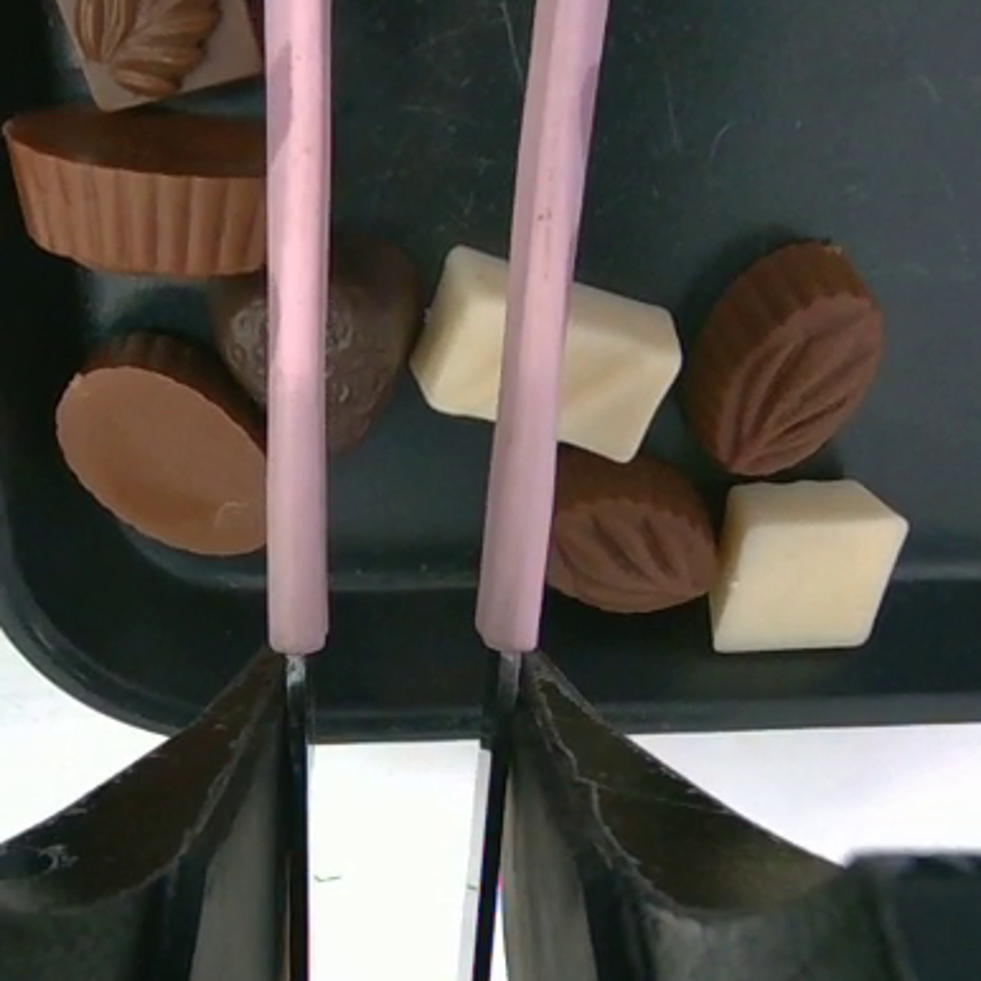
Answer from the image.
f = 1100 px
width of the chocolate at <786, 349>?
about 3.1 centimeters
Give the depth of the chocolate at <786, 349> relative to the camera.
about 15.7 centimeters
